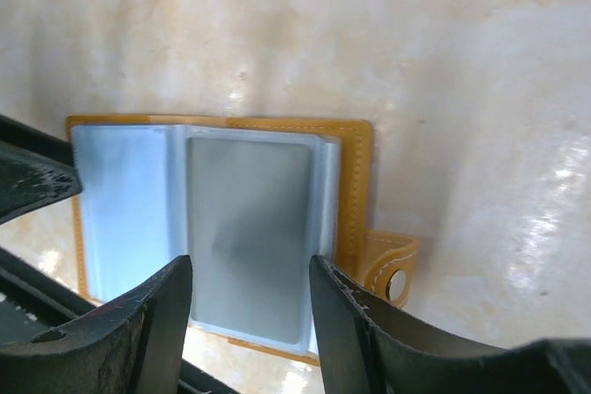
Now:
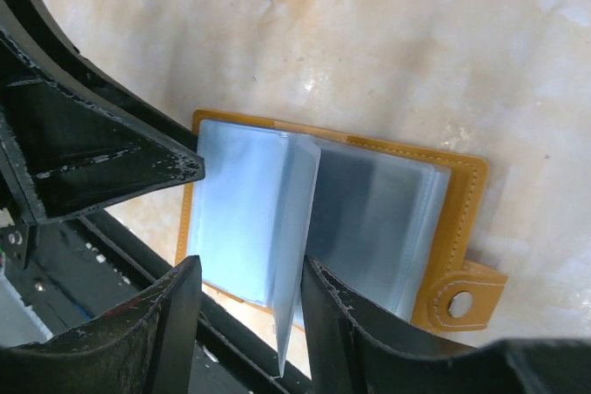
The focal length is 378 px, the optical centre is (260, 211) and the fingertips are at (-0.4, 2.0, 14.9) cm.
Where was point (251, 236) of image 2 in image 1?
[151, 245]
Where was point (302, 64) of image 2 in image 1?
[169, 53]
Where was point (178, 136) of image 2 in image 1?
[45, 148]
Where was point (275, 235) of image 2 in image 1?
[173, 240]
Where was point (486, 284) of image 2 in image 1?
[407, 257]
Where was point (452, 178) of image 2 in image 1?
[343, 147]
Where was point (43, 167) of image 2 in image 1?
out of view
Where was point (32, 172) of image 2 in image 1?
out of view
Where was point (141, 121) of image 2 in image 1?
out of view
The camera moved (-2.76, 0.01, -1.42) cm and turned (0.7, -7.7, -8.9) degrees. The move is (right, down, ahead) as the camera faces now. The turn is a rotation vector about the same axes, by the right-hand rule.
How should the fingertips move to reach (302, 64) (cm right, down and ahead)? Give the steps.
Same point in image 1: (169, 53)
Lens distortion: small
Corrected for the turn = (169, 53) rotated by (-0.7, 7.7, 8.9) degrees = (246, 53)
Parallax in x = 246 − 302 = -56 px
Pixels from centre = 246 − 260 = -14 px
Depth = (focal length × move right − pixels from centre × move ahead) ÷ parallax = (378 × (-2.76) − (-14) × (-1.42)) ÷ (-56) = (-1043.28 − 19.88) ÷ (-56) = -1063.16 ÷ (-56) = 19.0 cm
Right of the camera = (x − centre x) × depth ÷ focal length = (302 − 260) × 19.0 ÷ 378 = 2.1 cm
Down from the camera = (y − centre y) × depth ÷ focal length = (64 − 211) × 19.0 ÷ 378 = -7.4 cm
Offset = (right, down, depth) − fingertips = (2.1, -7.4, 19.0) − (-0.4, 2.0, 14.9) = (2.5, -9.4, 4.1) cm
Would closing now pinch that exact spot? no
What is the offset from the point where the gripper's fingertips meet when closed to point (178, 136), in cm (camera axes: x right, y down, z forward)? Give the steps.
Same point in image 1: (45, 148)
Lens distortion: small
Corrected for the turn = (45, 148) rotated by (-0.7, 7.7, 8.9) degrees = (119, 130)
Parallax in x = 119 − 178 = -59 px
Pixels from centre = 119 − 260 = -141 px
Depth = (focal length × move right − pixels from centre × move ahead) ÷ parallax = (378 × (-2.76) − (-141) × (-1.42)) ÷ (-59) = (-1043.28 − 200.22) ÷ (-59) = -1243.5 ÷ (-59) = 21.1 cm
Right of the camera = (x − centre x) × depth ÷ focal length = (178 − 260) × 21.1 ÷ 378 = -4.6 cm
Down from the camera = (y − centre y) × depth ÷ focal length = (136 − 211) × 21.1 ÷ 378 = -4.2 cm
Offset = (right, down, depth) − fingertips = (-4.6, -4.2, 21.1) − (-0.4, 2.0, 14.9) = (-4.2, -6.2, 6.2) cm
Would closing now pinch that exact spot? no
